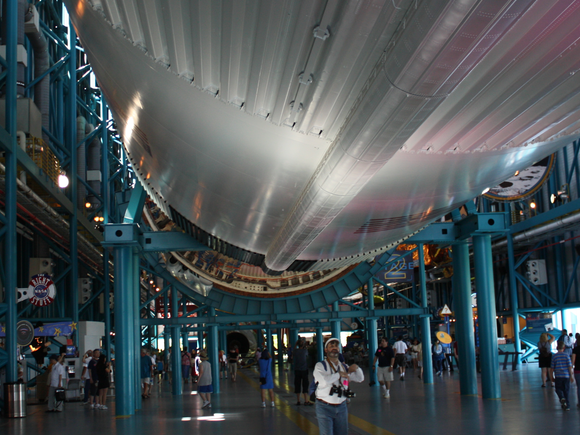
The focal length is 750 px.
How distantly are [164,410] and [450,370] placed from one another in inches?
737

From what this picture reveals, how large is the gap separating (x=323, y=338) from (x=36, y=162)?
50.7 feet

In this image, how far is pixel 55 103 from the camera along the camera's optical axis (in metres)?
35.4

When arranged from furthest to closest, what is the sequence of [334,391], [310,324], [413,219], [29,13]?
1. [310,324]
2. [29,13]
3. [413,219]
4. [334,391]

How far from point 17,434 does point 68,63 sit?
22.5 m

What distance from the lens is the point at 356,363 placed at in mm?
7790

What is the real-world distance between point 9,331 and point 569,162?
29.8 metres

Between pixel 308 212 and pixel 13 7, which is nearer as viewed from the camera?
pixel 308 212

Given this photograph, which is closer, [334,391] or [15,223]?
[334,391]

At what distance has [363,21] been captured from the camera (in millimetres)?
6726

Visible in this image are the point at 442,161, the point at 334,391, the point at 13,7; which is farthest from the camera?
the point at 13,7

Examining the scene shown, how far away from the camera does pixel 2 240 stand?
86.6 feet

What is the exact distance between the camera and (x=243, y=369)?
50.6 meters

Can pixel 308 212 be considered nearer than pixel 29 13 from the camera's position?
Yes

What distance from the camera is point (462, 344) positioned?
58.0ft

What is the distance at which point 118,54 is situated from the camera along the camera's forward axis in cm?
1016

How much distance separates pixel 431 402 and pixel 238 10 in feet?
37.9

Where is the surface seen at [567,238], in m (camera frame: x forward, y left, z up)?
(39.49, -14.35, -1.10)

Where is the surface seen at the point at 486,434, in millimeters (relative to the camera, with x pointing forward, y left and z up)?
(10442, -2673, -2958)

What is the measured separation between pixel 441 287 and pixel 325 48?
2010 inches

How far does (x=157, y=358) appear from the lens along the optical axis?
43.1m

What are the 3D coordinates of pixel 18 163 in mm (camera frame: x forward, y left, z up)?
(21355, 7837, 1563)

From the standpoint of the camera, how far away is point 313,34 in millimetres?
7203
